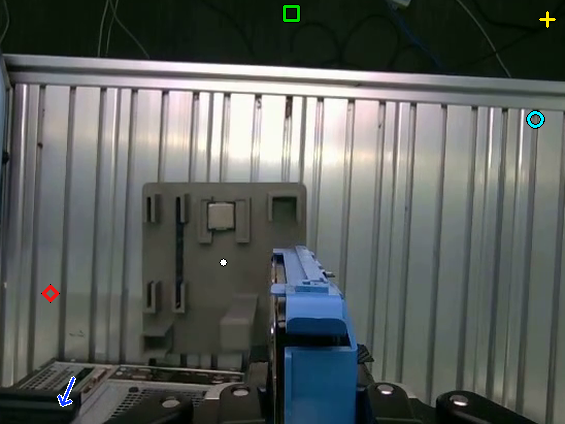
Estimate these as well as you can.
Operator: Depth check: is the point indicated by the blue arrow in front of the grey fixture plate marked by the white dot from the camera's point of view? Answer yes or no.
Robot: yes
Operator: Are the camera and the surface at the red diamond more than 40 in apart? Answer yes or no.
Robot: no
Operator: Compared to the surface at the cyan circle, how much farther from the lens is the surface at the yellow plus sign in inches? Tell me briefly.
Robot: Looks like 32.8 in.
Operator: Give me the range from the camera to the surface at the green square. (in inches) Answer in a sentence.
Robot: The depth is 53.0 in.
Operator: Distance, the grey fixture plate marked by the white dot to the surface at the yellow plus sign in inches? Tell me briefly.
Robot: Looks like 57.9 in.
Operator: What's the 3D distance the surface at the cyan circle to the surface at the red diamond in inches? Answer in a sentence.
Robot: The distance is about 26.5 in.
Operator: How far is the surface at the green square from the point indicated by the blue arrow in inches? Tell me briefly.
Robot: Somewhere around 51.1 in.
